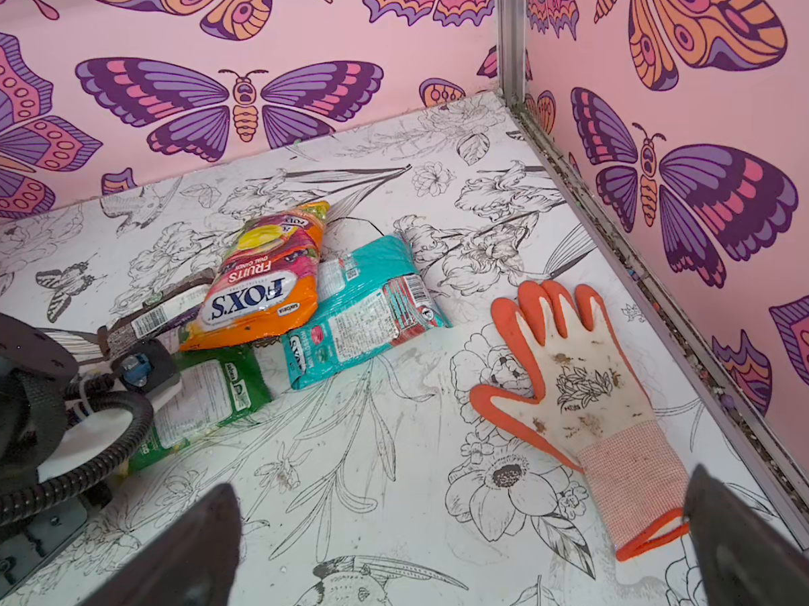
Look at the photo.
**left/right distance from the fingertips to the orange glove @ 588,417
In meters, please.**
It's 0.103 m right.

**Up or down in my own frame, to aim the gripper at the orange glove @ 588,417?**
Move the gripper down.

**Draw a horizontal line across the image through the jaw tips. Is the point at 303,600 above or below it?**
In the image, the point at 303,600 is below the jaw tips.

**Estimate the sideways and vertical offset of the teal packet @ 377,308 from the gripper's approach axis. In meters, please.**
The gripper should go 0.075 m left and 0.151 m down.

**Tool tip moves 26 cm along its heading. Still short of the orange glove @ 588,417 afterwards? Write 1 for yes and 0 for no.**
0

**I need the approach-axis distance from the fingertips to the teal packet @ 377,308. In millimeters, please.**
298 mm.

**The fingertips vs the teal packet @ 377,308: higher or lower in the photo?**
In the photo, the fingertips appear lower than the teal packet @ 377,308.

